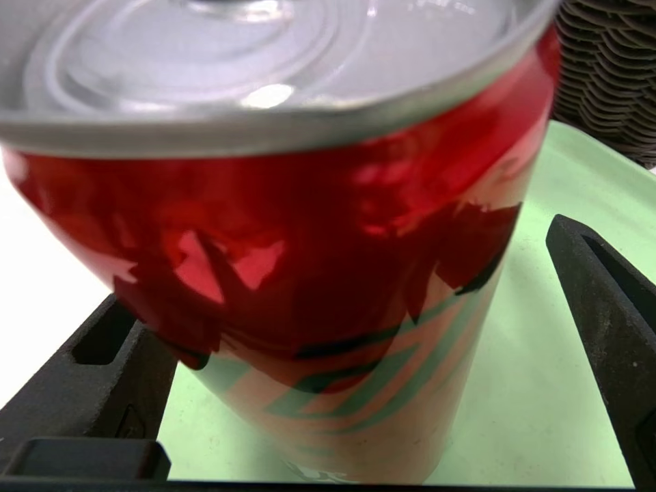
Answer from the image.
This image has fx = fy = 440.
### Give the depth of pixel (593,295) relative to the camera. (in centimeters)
9.5

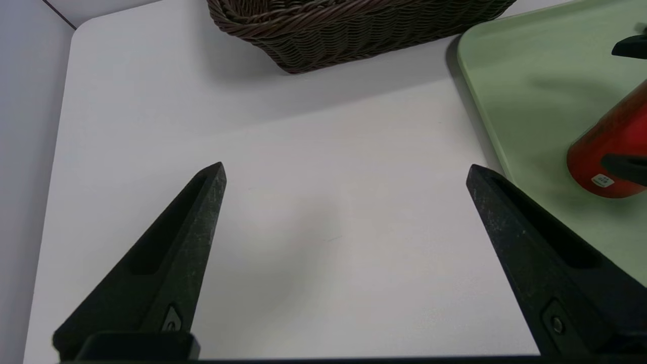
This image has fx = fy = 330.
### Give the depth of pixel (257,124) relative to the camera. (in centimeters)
32.3

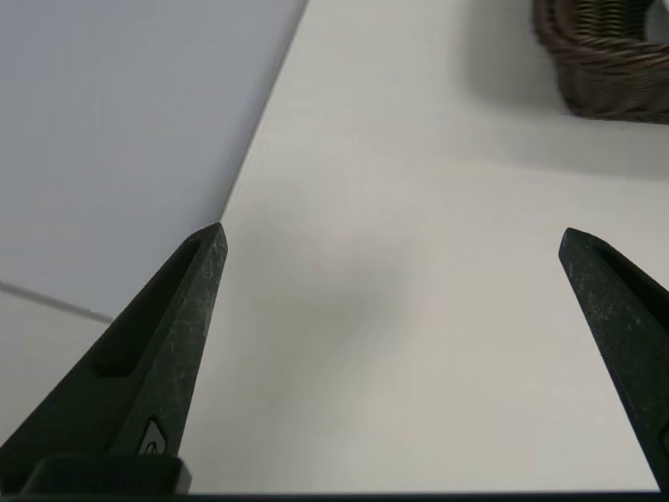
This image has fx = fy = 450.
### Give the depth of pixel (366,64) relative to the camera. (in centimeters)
41.5

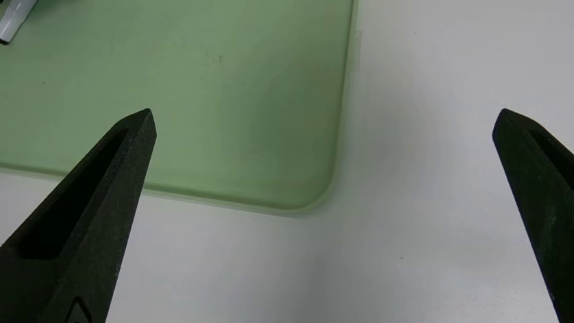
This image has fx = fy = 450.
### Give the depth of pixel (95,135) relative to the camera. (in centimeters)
38.5

